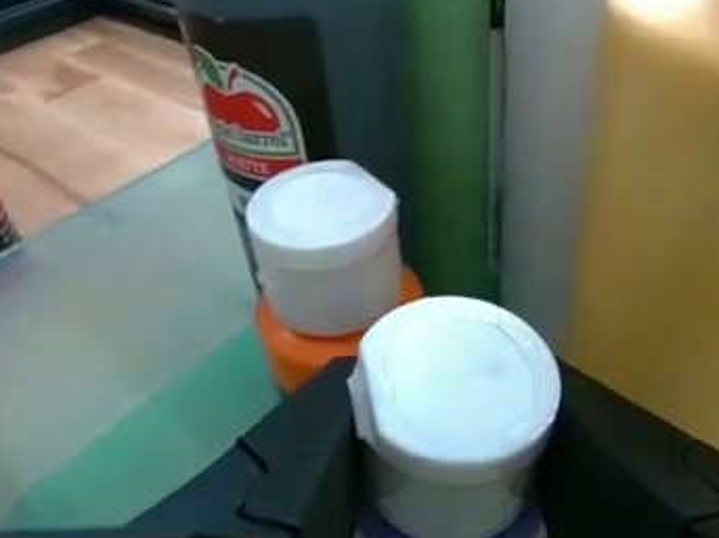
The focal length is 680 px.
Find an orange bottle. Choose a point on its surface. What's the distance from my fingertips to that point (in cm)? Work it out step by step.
Where the fingertips would meet: at (458, 389), depth: about 10.9 cm
Orange bottle: at (330, 271), depth: about 11.5 cm
Ahead = object depth - fingertip depth = 11.5 - 10.9 = 0.6 cm
Right of the fingertips: about -2.1 cm
Down from the fingertips: about -1.9 cm
Straight-line distance = sqrt(ahead^2 + right^2 + down^2) = sqrt(0.6^2 + (-2.1)^2 + (-1.9)^2) = 2.9 cm
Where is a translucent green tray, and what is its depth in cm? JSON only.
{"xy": [40, 375], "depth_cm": 18.7}
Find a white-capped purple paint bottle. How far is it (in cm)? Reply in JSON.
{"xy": [447, 426], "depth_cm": 8.6}
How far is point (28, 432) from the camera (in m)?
0.191
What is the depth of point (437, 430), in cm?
8.5
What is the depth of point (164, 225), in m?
0.202
